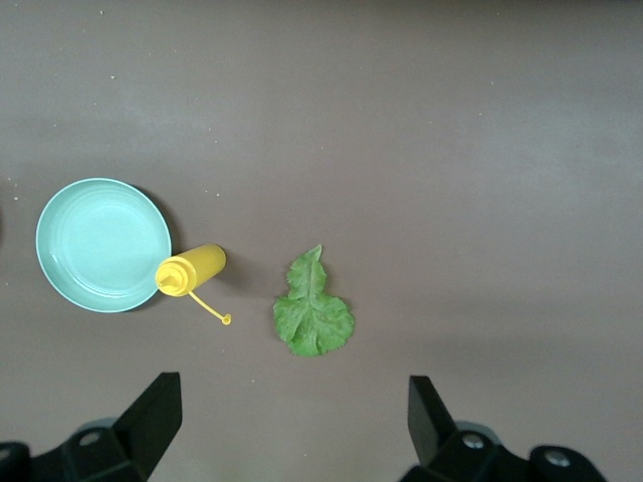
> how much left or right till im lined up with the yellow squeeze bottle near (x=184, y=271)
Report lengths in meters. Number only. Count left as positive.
+0.145
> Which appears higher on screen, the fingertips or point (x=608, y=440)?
The fingertips
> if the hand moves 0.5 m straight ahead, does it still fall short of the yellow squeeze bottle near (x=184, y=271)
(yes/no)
No
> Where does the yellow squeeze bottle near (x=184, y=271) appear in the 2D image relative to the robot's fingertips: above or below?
Above
